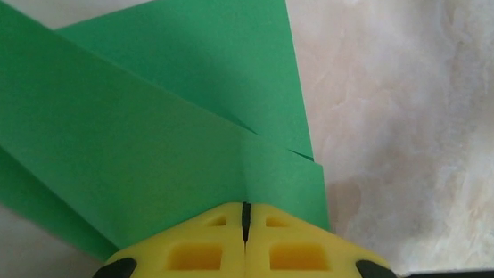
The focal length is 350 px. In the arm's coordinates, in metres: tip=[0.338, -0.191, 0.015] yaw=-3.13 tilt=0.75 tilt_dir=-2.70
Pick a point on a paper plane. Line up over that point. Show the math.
Paper plane: pixel (142, 119)
Going straight down, the gripper lands at: (238, 218)
Gap right in the picture ≈ -0.028 m
Gap up in the picture ≈ 0.033 m
Picture right, in the arm's axes = (cos(yaw), sin(yaw)) = (cos(-3.13), sin(-3.13)) = (-1.000, -0.012)
Picture up, in the arm's axes = (-sin(yaw), cos(yaw)) = (0.012, -1.000)
Move = gap right × picture right + gap up × picture up = -0.028 × (-1.000, -0.012) + 0.033 × (0.012, -1.000) = (0.028, -0.033) m
Goal = tip + move = (0.338, -0.191) + (0.028, -0.033) = (0.366, -0.224) m
Length of the move = √(0.028² + (-0.033)²) = 0.043 m
Lined up already (within 0.02 m)? 0.043 ≥ 0.02, so no
